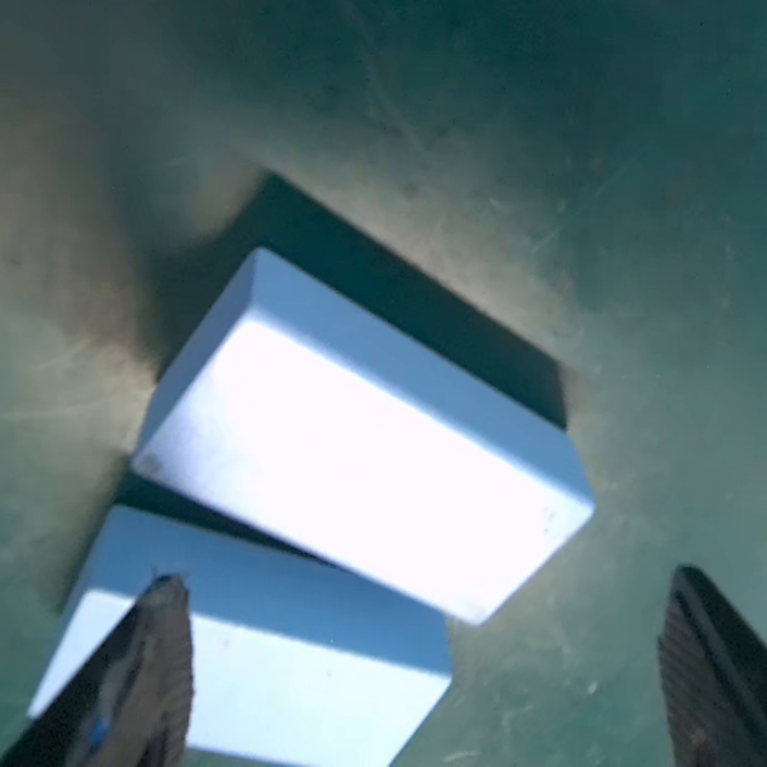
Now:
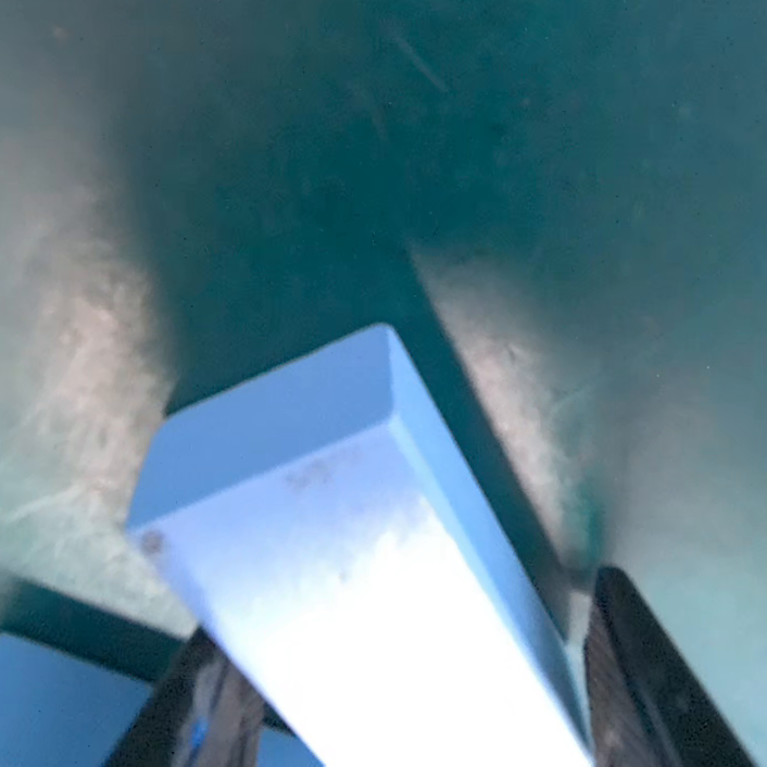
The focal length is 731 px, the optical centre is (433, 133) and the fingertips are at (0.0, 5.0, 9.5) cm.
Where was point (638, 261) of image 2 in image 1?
[580, 114]
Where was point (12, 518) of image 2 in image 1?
[116, 401]
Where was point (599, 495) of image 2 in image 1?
[579, 321]
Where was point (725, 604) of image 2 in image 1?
[700, 404]
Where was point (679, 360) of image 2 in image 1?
[629, 195]
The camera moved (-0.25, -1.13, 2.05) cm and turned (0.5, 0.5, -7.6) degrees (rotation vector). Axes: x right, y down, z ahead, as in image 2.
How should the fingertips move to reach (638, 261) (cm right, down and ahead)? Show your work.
Same point in image 1: (580, 114)
Lens distortion: small, but non-square pixels can throw off triangulation
Depth ≈ 7.6 cm
Right of the camera = (x - centre x) * depth / focal length = (638 - 433) * 7.6 / 731 = 2.1 cm
Down from the camera = (y - centre y) * depth / focal length = (261 - 133) * 7.6 / 731 = 1.3 cm
From the fingertips = (right, down, depth) - fingertips = (2.1, 1.3, 7.6) - (0.0, 5.0, 9.5) = (2.1, -3.7, -1.9) cm
Would the fingertips close on that exact spot? no
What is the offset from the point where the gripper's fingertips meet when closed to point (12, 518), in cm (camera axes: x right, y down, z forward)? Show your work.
Same point in image 1: (116, 401)
Lens distortion: small
With the camera's turn undone = (116, 401) rotated by (-0.5, -0.5, 7.6) degrees = (74, 364)
Shift in y = 364 - 518 = -154 px
Pixels from centre = 364 - 133 = 231 px
Depth = (focal length * move down - pixels from centre * move ahead) / shift = (731 * (-1.13) - 231 * 2.05) / (-154) = (-826.03 - 473.55) / (-154) = -1299.58 / (-154) = 8.4 cm
Right of the camera ≈ -4.9 cm
Down from the camera ≈ 4.2 cm
From the fingertips = (right, down, depth) - fingertips = (-4.9, 4.2, 8.4) - (0.0, 5.0, 9.5) = (-4.9, -0.8, -1.1) cm
Would the fingertips close on that exact spot? maybe
